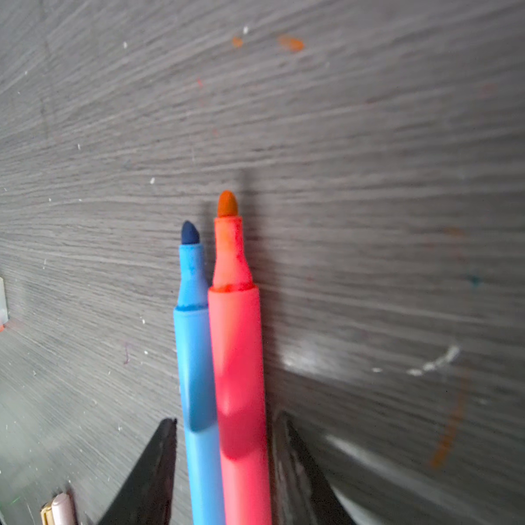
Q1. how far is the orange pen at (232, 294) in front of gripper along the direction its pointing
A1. 7 millimeters

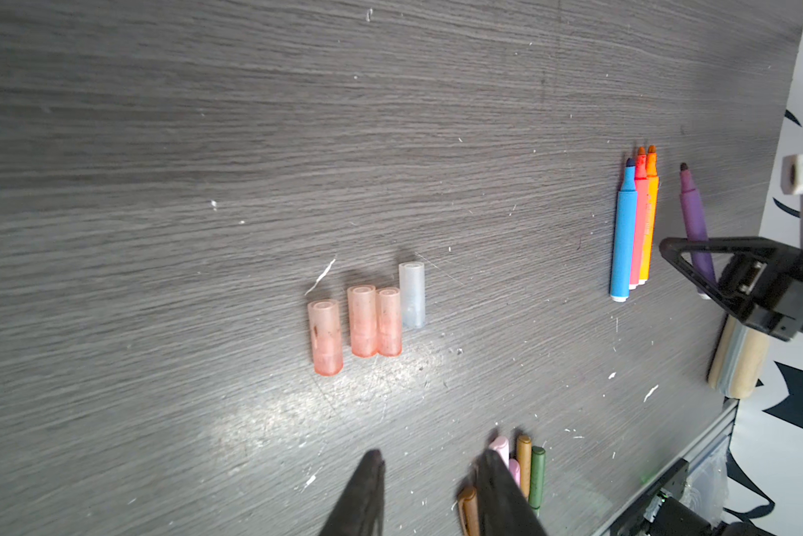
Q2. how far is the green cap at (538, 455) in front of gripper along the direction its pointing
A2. 140 millimeters

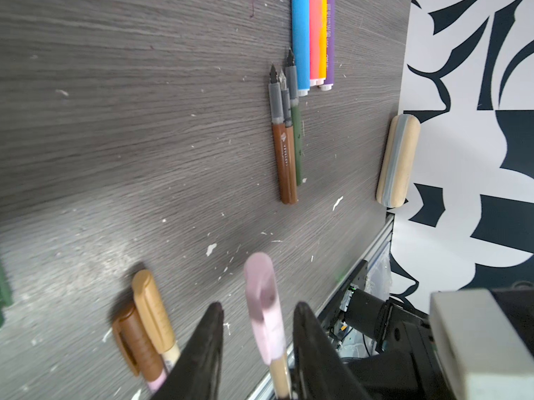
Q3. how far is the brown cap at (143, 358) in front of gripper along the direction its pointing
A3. 27 millimeters

